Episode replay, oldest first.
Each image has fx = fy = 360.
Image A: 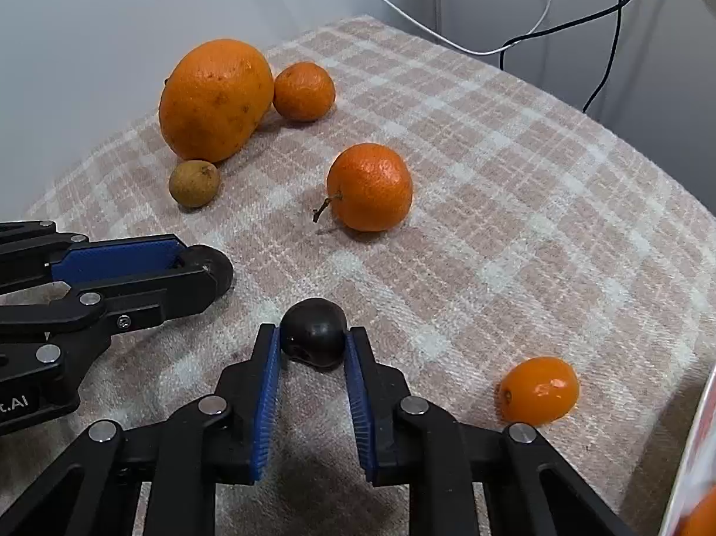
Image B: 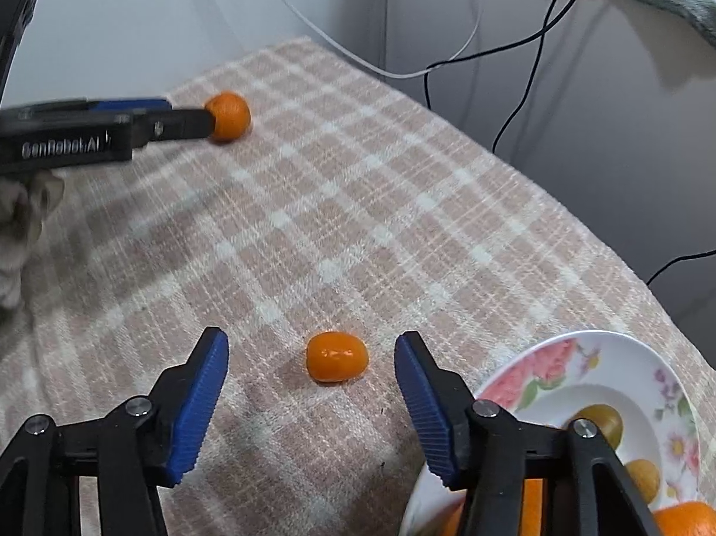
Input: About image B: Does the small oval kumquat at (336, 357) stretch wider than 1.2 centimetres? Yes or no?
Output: Yes
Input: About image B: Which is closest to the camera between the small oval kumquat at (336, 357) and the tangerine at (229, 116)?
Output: The small oval kumquat
